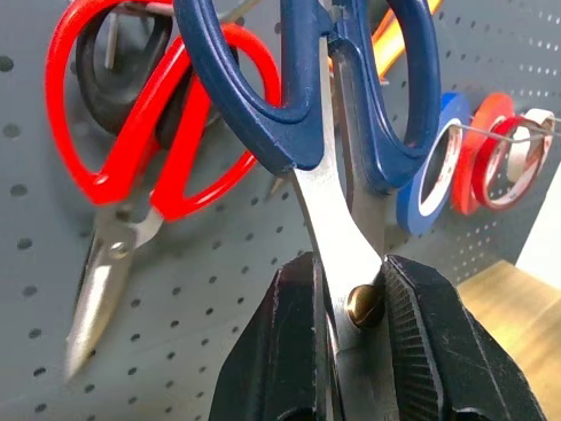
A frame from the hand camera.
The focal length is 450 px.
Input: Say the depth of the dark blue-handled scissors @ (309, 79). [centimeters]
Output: 10.3
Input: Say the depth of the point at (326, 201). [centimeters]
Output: 9.7
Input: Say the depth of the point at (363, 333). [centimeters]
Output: 9.1
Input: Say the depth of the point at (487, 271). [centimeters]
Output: 60.2
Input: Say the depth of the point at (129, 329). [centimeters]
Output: 24.9
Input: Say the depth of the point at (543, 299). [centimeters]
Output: 56.0
